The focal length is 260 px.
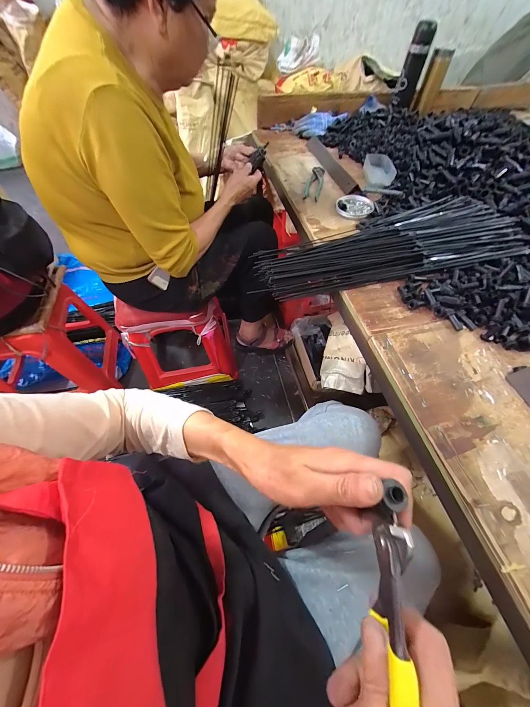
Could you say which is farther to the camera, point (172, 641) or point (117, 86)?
point (117, 86)

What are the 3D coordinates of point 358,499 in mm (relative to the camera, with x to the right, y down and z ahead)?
(62, 97, 175)

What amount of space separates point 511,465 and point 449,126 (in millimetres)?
896

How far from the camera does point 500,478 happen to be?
336 mm

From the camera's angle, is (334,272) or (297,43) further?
(297,43)

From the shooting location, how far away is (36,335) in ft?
2.620

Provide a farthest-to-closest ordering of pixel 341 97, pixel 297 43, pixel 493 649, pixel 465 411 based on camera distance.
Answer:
1. pixel 297 43
2. pixel 341 97
3. pixel 493 649
4. pixel 465 411

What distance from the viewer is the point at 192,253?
1.954 ft

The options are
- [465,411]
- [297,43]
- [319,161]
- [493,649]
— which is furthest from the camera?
[297,43]

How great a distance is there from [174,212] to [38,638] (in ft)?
1.960

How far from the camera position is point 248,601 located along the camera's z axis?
33.2 cm

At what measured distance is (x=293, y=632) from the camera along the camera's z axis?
0.325m

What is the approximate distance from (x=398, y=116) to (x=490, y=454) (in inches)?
37.93

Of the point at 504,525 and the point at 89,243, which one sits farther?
the point at 89,243

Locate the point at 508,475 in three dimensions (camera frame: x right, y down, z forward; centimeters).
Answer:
(31.2, 15.6, 33.8)

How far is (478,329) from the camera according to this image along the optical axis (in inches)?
18.00

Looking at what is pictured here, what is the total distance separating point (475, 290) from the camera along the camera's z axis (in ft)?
1.561

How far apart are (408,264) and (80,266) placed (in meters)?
1.720

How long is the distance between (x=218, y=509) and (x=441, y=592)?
0.931 m

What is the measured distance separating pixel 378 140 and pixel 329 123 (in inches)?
8.28

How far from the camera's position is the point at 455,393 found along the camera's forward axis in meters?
0.396

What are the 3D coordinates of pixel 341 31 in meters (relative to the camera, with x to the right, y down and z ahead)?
(0.493, -2.063, 1.696)

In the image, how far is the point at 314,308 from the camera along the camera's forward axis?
1012 millimetres
